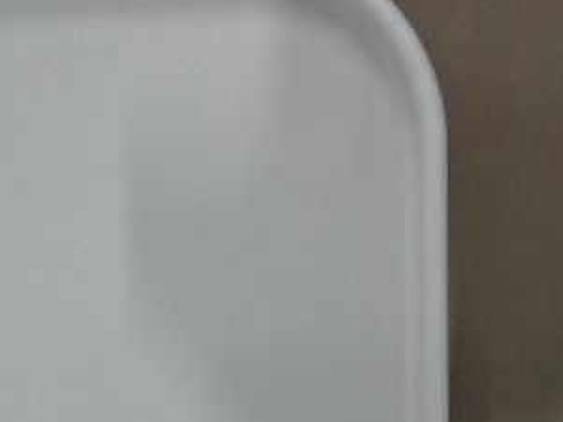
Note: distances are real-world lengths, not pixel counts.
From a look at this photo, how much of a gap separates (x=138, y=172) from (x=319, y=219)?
0.034 m

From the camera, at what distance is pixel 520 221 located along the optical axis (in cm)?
16.5

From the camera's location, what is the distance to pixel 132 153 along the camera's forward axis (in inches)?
6.29

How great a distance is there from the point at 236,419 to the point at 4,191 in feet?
0.197

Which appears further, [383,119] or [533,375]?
[533,375]

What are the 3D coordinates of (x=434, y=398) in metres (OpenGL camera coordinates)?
(0.027, -0.033, -0.153)

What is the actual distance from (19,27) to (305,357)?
0.261ft

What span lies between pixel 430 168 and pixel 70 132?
6.6cm

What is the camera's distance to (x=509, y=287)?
6.61 inches

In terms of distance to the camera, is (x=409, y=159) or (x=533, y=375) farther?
(x=533, y=375)

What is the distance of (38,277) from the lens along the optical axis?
0.167m

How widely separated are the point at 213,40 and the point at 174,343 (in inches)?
2.18

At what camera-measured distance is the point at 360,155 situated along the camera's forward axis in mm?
150

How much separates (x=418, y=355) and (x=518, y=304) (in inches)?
1.09

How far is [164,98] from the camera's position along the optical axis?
0.157 meters

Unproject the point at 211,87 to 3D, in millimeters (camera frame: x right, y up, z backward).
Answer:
(-12, 22, -155)

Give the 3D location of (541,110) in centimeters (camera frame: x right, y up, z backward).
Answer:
(4.9, 1.9, -16.0)

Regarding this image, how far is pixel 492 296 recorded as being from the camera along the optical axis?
0.170m

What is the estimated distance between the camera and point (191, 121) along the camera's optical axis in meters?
0.157

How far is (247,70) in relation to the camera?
0.153 m
